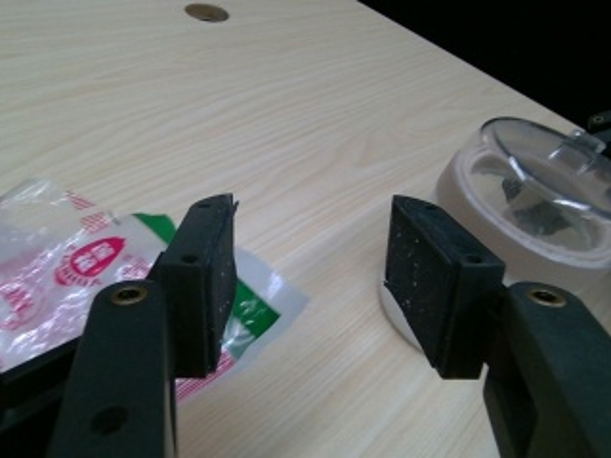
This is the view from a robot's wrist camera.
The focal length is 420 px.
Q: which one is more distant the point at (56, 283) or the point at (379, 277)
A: the point at (379, 277)
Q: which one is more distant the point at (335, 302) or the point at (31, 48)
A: the point at (31, 48)
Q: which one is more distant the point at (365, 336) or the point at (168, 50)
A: the point at (168, 50)
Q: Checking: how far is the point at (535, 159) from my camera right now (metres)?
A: 0.212 m
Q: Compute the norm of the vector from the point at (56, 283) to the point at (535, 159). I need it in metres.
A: 0.226 m
